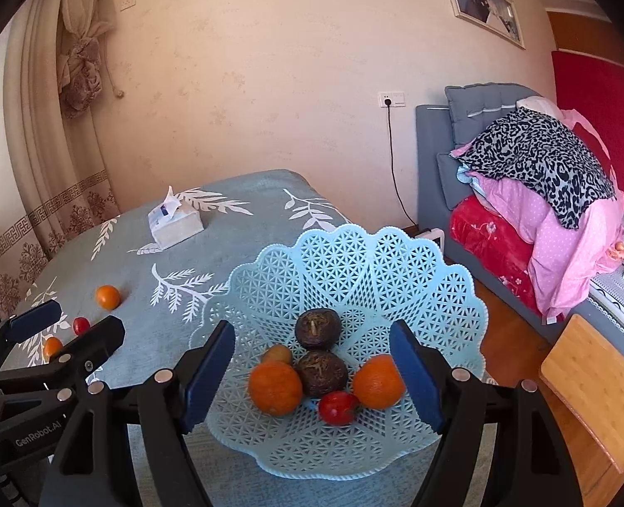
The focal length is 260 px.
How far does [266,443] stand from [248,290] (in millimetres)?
143

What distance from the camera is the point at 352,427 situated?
0.459ft

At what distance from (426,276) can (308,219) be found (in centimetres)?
24.1

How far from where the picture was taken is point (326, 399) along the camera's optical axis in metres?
0.148

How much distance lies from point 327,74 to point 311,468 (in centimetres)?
139.9

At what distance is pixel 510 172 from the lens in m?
0.864

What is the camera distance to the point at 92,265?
1.322 feet

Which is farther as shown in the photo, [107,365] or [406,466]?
[107,365]

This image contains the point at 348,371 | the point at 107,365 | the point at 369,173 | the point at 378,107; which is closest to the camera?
the point at 348,371

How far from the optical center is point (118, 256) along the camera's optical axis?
41.4cm

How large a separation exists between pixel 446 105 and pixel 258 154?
3.805 ft

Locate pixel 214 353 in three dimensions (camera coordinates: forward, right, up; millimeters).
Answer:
(88, -37, -38)

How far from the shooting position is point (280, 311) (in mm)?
242

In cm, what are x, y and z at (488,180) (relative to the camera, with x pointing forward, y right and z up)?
(101.2, 87.7, 36.6)

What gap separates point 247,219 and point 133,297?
241 mm

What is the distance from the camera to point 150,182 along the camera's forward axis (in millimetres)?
1045

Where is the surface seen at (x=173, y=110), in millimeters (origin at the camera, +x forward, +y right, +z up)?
(926, -641, 671)

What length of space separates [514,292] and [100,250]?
1537 mm

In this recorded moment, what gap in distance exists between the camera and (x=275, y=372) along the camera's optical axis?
0.511 feet

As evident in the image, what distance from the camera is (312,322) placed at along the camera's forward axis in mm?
197

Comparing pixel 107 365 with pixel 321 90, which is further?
pixel 321 90

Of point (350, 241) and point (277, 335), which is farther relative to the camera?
point (350, 241)

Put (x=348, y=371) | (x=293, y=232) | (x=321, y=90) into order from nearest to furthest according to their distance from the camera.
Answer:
(x=348, y=371)
(x=293, y=232)
(x=321, y=90)
